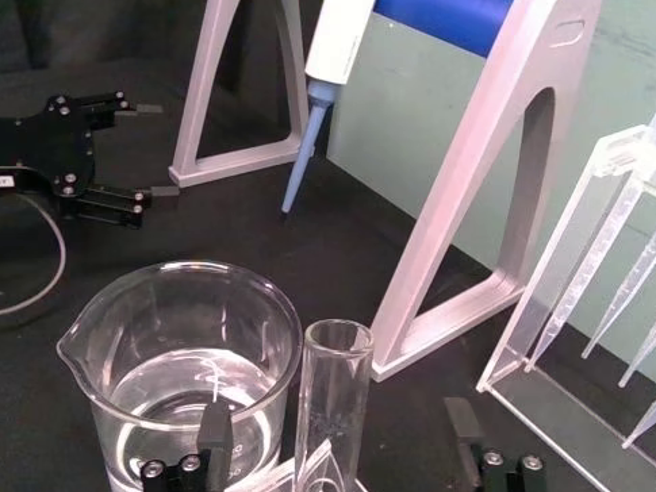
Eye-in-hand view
Which sits closer to the camera, the spot at pixel 593,377 or the spot at pixel 422,227, in this frame? -> the spot at pixel 422,227
Please estimate how far the spot at pixel 283,289 lies from the spot at pixel 244,220. -> 9.6 centimeters
Give the depth of the spot at pixel 283,289 relative to the camera. -> 42.9 centimeters
With the spot at pixel 244,220 as zero, what's the depth of the spot at pixel 41,60? -> 19.3 centimeters
How much distance separates the camera from the spot at pixel 8,38? -> 64.3 centimeters
What is the direct line distance between the spot at pixel 593,377 and the spot at pixel 8,38? -> 73.5 centimeters
